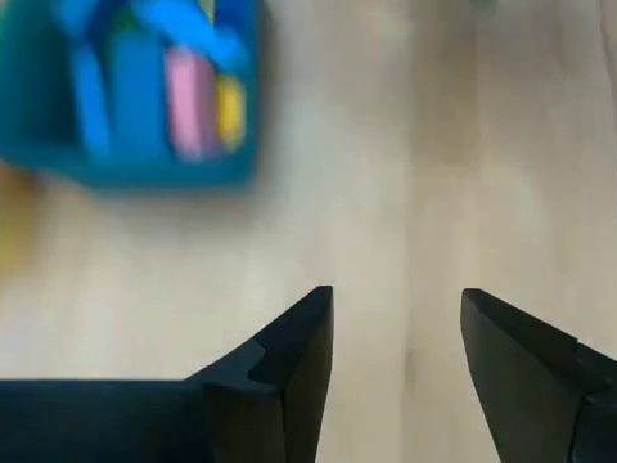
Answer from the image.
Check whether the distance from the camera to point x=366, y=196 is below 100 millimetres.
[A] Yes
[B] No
B
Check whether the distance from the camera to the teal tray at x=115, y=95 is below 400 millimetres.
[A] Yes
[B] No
A
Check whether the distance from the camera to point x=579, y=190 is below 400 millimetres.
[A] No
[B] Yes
B
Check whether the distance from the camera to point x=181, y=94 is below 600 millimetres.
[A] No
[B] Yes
B
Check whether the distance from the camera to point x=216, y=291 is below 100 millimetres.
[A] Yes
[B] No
B
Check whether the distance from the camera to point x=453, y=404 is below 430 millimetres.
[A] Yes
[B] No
A
